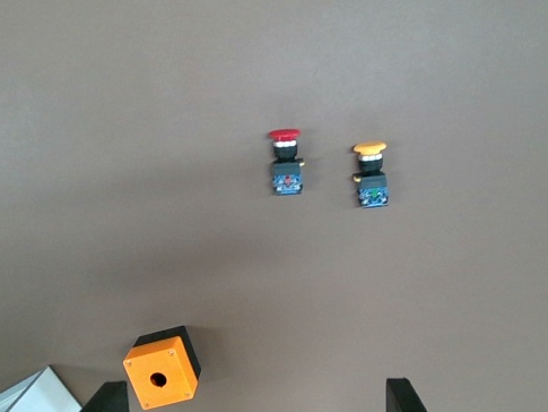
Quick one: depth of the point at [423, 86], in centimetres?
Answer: ~53.4 cm
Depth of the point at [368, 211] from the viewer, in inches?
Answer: ~22.4 in
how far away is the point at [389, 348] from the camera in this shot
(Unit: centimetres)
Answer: ~61.0 cm
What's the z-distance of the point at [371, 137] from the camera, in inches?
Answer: ~21.6 in
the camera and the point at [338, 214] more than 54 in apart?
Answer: no
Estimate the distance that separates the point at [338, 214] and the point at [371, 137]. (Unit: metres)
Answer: ~0.106 m
